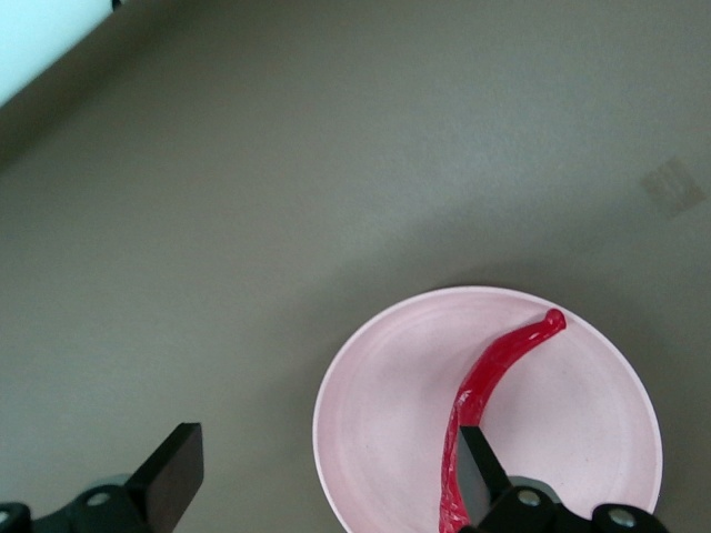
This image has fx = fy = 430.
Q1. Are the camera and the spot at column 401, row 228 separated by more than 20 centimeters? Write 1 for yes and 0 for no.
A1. 1

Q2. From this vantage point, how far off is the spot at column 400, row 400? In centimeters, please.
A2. Somewhere near 27.6 centimeters.

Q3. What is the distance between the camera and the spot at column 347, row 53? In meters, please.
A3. That's 0.262 meters.

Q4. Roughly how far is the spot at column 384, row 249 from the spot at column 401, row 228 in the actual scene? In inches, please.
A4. 0.7 inches

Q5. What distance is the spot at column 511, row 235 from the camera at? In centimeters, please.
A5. Around 25.4 centimeters.

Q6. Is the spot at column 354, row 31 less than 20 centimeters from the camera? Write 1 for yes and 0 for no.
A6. 0

